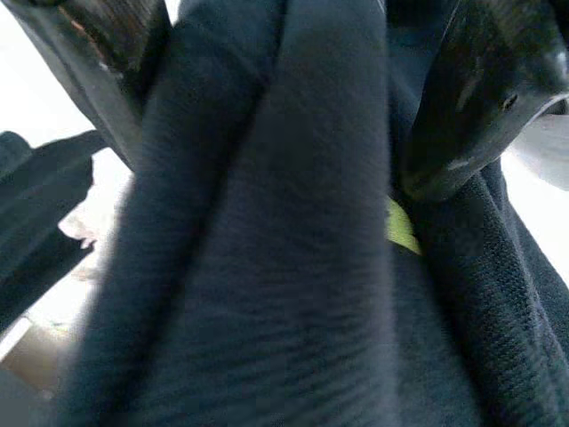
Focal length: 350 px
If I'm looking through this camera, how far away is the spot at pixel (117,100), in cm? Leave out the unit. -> 6.2
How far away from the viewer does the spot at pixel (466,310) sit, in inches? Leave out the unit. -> 3.3
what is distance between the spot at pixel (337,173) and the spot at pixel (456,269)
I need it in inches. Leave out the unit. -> 1.8
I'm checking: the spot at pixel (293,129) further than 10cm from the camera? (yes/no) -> no
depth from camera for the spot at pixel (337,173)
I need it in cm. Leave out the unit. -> 6.0
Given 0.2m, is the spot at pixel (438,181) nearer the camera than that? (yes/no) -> yes
